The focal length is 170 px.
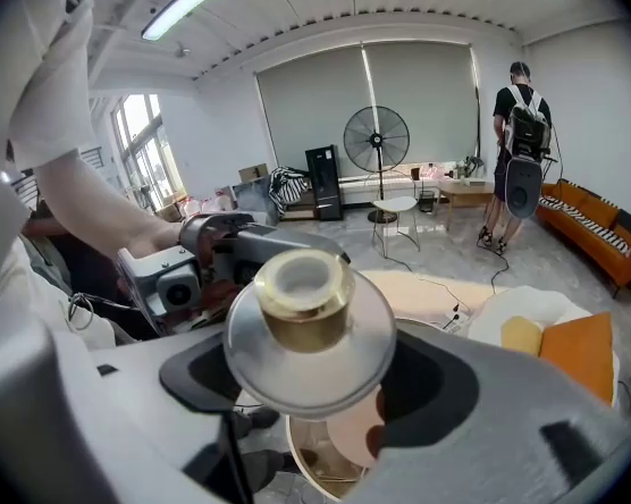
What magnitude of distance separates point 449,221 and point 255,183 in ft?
9.125

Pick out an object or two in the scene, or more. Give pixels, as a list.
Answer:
- container (308,317)

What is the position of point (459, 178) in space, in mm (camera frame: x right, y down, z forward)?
(2314, -1128, 2128)

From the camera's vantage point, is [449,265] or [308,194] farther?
[308,194]

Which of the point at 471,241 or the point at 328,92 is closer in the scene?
the point at 471,241

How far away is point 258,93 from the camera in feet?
7.089

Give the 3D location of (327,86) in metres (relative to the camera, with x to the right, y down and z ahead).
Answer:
(0.202, -2.594, 2.010)

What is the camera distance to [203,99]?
7.218 ft

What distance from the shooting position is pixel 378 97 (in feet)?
6.409

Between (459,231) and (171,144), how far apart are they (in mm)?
5773

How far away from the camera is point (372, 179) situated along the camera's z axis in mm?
2741

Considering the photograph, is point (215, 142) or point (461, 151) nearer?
point (461, 151)

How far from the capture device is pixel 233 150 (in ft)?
9.040

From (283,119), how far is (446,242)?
3089 millimetres

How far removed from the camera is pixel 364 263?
5.482 ft

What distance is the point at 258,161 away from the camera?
2813 mm

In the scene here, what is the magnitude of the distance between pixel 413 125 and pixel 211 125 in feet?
12.030

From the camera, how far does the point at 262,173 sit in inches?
111.11
